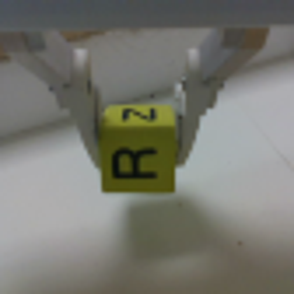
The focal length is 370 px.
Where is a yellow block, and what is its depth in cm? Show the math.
Location: (138, 141)
Endpoints: (99, 148), (173, 148)
Apparent size = 173 - 99 = 74 px
Real size: about 3.5 cm
Depth = focal length * real size / apparent size = 370 * 3.5 / 74 = 17.5 cm
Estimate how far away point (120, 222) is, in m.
0.209
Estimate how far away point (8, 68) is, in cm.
25.2
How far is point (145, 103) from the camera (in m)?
0.289
